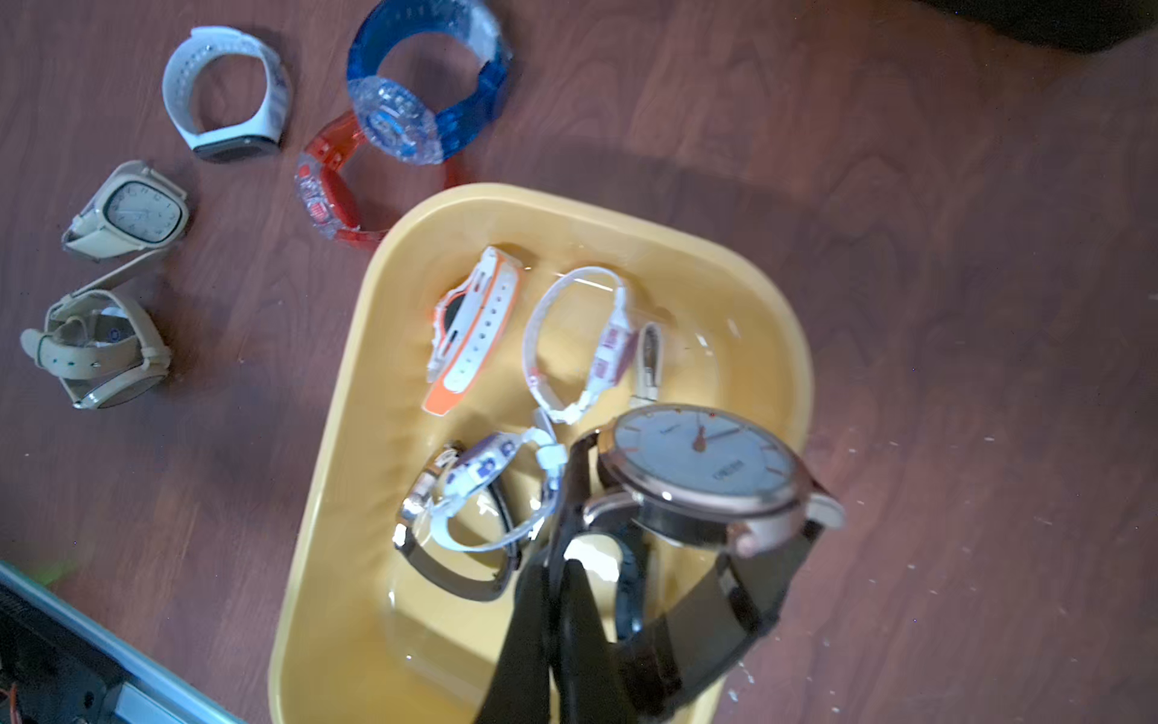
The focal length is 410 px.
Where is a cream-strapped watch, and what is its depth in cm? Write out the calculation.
Position in the image: (134, 217)
Endpoints: (98, 260), (167, 179)
Apparent size = √((167 − 98)² + (260 − 179)²) = 106 px
Real size ≈ 6.4 cm
Distance from the camera = focal length × real size ÷ apparent size = 410 × 6.4 ÷ 106 = 24.8 cm
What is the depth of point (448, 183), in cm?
21.1
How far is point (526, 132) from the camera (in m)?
0.206
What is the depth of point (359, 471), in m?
0.181
